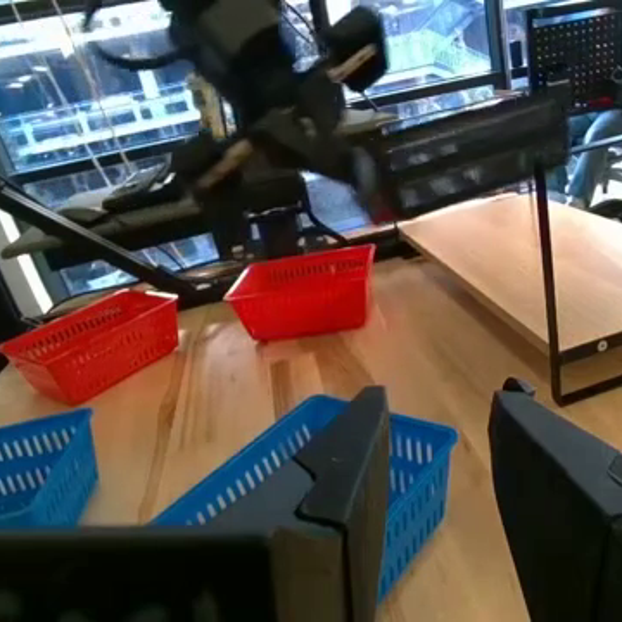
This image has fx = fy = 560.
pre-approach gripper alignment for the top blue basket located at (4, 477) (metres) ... 0.294 left and 0.200 down
